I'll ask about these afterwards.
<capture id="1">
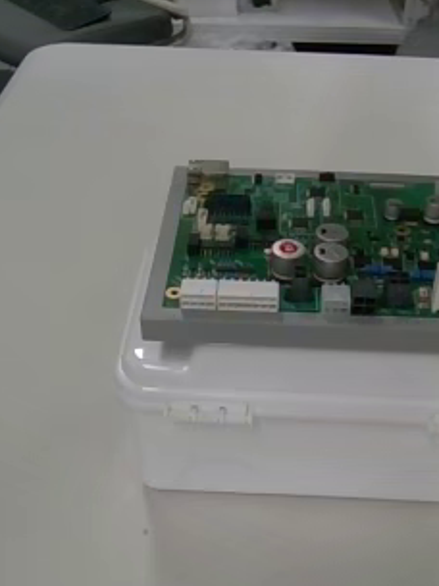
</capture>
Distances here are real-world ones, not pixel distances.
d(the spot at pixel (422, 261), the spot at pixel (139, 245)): 33 cm
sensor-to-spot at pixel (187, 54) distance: 106 cm
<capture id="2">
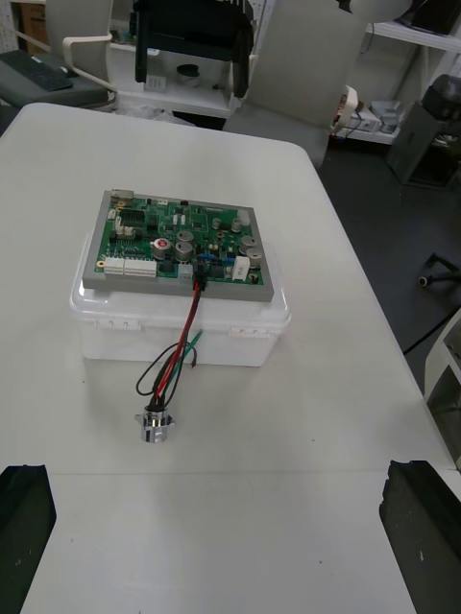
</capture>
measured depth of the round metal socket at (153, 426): 39 cm
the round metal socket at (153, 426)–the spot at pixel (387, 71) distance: 319 cm
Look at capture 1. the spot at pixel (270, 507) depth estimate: 46 cm
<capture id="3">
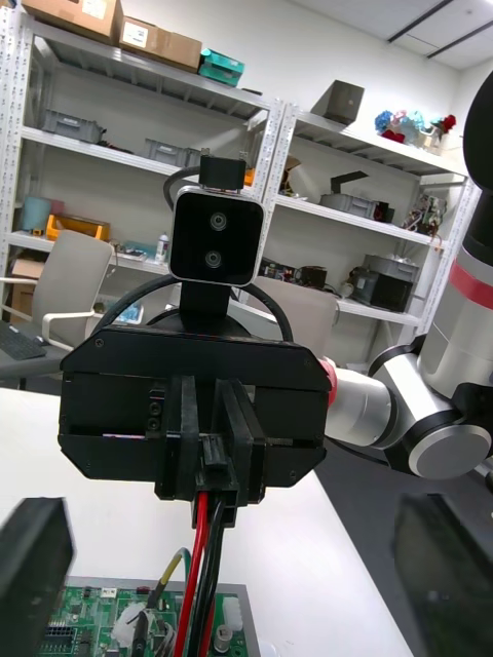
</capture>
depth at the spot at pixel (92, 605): 31 cm
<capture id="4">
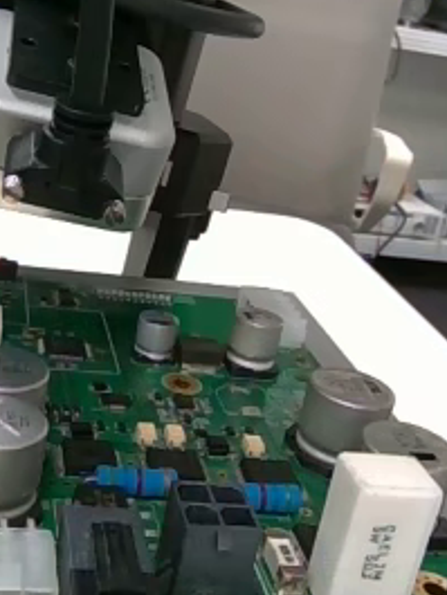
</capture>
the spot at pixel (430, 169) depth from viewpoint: 312 cm
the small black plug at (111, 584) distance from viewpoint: 11 cm
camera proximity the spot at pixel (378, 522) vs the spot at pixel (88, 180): The spot at pixel (378, 522)
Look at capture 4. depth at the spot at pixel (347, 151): 184 cm
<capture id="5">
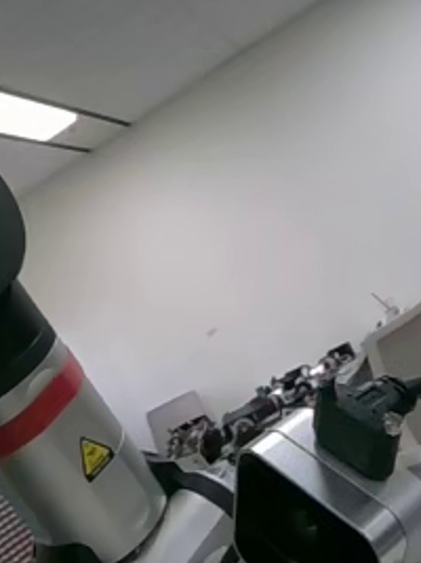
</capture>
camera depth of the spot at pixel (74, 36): 428 cm
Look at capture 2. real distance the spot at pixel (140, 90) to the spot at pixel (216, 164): 182 cm
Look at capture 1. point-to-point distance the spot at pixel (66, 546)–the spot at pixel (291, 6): 255 cm
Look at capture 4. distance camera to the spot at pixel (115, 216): 16 cm
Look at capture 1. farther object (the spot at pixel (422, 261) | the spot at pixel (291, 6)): The spot at pixel (291, 6)
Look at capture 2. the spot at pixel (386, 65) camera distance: 267 cm
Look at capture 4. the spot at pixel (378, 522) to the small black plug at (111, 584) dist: 4 cm
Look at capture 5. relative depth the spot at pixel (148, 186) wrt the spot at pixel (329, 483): 564 cm
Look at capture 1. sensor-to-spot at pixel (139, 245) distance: 70 cm
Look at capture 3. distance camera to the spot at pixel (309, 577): 58 cm
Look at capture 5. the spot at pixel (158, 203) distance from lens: 580 cm
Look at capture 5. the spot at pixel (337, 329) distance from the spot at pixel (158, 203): 151 cm
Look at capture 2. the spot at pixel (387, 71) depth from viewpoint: 270 cm
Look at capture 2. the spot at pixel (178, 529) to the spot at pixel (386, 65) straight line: 324 cm
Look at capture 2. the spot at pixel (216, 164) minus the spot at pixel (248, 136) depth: -15 cm
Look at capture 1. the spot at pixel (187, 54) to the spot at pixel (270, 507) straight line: 75 cm
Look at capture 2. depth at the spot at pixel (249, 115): 183 cm
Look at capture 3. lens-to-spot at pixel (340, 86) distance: 217 cm
